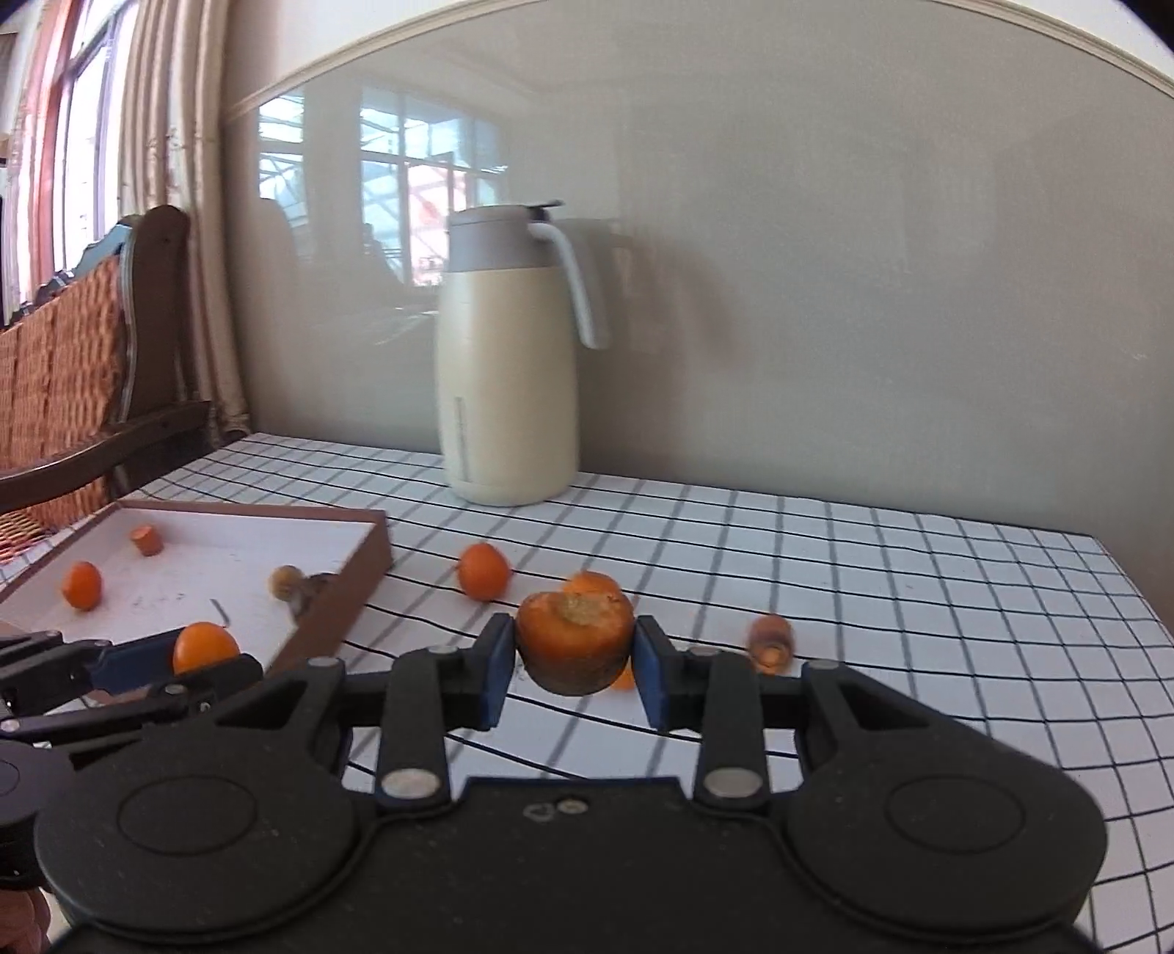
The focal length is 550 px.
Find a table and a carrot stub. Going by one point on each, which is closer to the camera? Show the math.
Table: at (916, 630), depth ≈ 31.8 cm
Carrot stub: at (574, 643), depth ≈ 13.2 cm
Compare the depths: 13.2 < 31.8
Closer to the camera: carrot stub
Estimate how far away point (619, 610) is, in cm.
13.8
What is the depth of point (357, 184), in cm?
59.4
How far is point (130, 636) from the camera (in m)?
0.31
